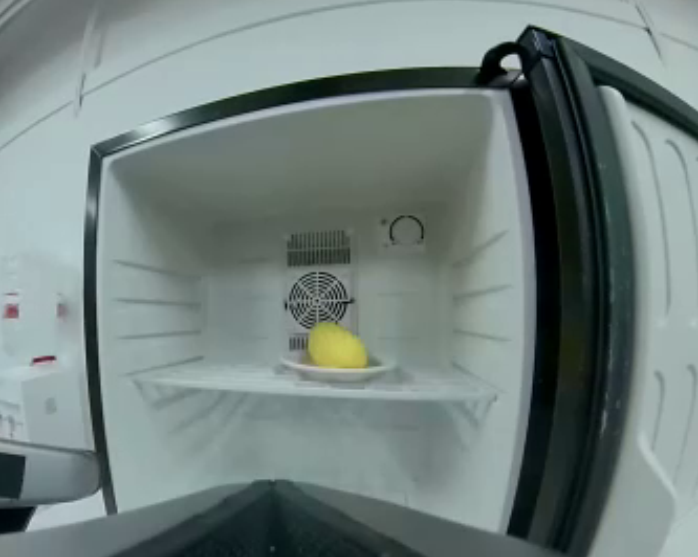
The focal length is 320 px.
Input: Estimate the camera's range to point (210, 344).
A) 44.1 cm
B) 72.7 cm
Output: A) 44.1 cm
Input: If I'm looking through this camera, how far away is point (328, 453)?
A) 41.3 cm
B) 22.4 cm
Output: A) 41.3 cm
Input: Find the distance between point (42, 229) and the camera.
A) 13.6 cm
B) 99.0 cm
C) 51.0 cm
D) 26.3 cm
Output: B) 99.0 cm
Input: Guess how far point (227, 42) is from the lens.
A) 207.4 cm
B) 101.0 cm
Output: B) 101.0 cm
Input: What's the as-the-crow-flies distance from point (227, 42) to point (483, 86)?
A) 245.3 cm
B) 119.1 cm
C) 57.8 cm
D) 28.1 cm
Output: B) 119.1 cm
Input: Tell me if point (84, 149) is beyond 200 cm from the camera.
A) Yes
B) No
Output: B) No
